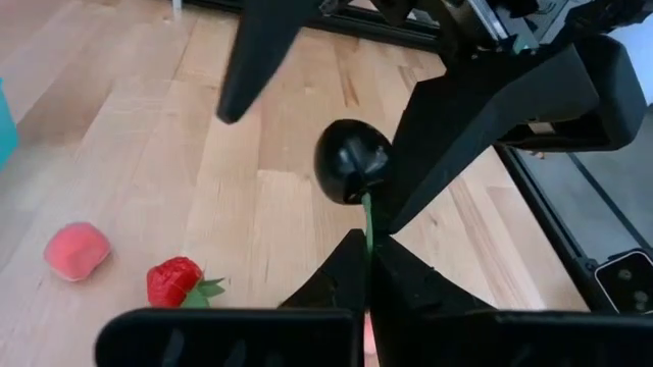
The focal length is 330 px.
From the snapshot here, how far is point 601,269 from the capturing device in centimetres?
27.8

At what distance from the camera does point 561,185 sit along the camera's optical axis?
185.0 centimetres

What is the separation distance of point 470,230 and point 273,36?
10.84 inches

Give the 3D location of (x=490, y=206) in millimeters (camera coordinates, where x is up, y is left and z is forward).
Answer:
(-20, -162, 333)

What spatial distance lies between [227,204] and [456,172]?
0.638ft

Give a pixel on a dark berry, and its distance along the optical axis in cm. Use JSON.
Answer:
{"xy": [349, 160], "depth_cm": 9.7}

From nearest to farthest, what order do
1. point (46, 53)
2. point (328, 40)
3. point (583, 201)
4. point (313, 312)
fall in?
point (313, 312)
point (46, 53)
point (328, 40)
point (583, 201)

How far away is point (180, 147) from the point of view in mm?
285

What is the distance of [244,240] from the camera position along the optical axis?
241mm

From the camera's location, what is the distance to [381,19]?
540 mm

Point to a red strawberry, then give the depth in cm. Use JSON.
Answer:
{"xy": [176, 282], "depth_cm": 18.3}

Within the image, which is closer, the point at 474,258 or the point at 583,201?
the point at 474,258

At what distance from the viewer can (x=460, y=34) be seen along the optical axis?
5.38 inches

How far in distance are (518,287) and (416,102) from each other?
0.214 meters

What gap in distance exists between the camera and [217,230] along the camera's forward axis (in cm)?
24.0

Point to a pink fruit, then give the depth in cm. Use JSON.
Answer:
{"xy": [77, 250], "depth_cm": 18.5}

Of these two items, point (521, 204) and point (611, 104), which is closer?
point (611, 104)

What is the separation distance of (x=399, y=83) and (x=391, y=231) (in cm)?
39.3

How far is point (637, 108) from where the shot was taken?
0.126 metres

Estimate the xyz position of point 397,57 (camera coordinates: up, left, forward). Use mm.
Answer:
(199, -104, 507)
